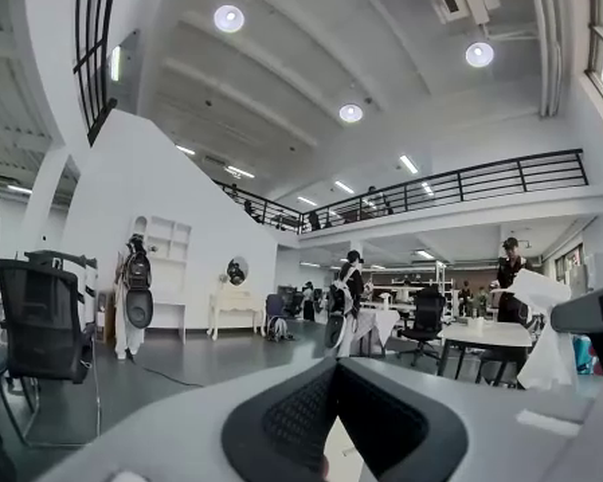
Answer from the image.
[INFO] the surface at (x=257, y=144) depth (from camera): 7.49 metres
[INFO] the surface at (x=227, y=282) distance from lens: 3.87 metres
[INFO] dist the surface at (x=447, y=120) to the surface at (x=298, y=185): 5.77 metres
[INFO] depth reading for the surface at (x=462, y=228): 3.33 metres
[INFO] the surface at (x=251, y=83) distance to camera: 5.14 metres
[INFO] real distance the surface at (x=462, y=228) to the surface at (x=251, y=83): 6.58 metres
